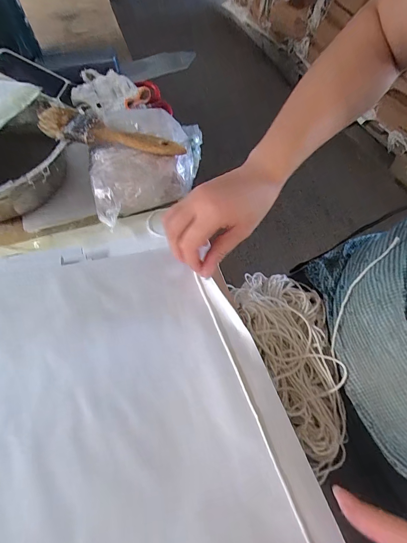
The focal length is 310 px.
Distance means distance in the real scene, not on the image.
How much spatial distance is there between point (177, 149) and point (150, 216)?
0.093 m

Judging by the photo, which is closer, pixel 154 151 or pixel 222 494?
pixel 222 494

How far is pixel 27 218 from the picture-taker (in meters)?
0.415

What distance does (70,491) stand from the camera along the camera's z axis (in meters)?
0.234

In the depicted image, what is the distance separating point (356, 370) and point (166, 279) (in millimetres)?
215

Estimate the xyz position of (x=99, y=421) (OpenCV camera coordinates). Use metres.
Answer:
(-0.088, 0.128, 0.264)

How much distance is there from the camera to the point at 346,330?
331mm

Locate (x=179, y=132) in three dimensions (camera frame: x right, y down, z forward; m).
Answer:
(-0.032, -0.189, 0.422)

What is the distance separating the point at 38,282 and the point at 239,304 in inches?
8.65

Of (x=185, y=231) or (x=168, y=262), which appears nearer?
(x=185, y=231)

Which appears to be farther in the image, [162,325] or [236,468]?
[162,325]

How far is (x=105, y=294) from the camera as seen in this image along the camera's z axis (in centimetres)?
31.9

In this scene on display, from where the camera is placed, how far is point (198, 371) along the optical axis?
295mm

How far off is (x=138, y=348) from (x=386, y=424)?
24.3cm

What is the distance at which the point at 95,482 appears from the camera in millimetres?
238

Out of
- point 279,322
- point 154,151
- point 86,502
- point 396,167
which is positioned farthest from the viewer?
point 396,167

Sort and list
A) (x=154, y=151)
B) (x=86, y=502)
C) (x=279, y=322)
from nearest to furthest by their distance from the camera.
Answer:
(x=86, y=502)
(x=279, y=322)
(x=154, y=151)

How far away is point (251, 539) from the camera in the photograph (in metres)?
0.229

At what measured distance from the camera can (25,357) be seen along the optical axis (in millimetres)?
279

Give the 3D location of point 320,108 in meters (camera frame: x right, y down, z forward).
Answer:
(0.119, -0.166, 0.315)

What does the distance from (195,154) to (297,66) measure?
181.4 centimetres

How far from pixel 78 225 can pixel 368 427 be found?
1.346ft

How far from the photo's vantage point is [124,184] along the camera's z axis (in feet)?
1.233
